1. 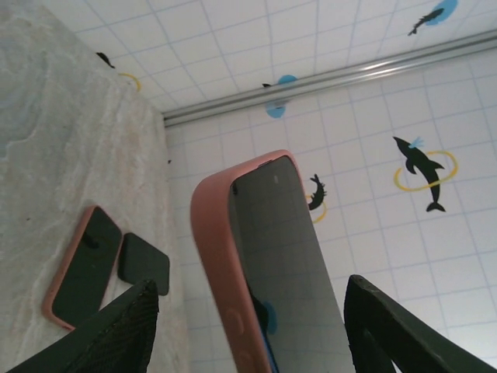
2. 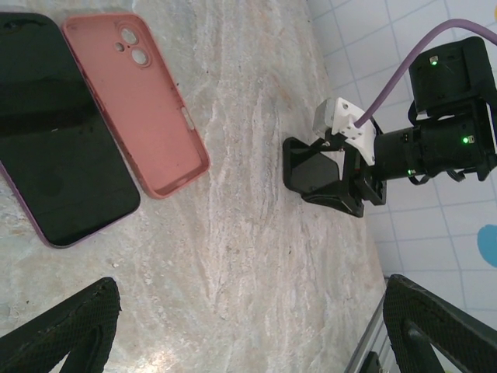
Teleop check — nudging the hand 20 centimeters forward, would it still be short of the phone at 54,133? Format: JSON {"value": false}
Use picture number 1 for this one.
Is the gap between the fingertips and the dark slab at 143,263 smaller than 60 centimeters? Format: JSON {"value": true}
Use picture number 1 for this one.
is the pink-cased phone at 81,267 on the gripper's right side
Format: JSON {"value": false}
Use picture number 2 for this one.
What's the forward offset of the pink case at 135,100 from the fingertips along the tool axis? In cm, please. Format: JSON {"value_cm": 18.9}
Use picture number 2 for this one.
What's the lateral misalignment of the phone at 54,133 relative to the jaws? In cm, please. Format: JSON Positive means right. {"right_cm": -12.7}
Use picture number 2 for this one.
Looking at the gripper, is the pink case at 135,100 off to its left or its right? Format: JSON {"value": "left"}
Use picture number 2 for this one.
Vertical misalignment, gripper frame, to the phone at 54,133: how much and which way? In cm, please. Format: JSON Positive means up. {"up_cm": 1.4}
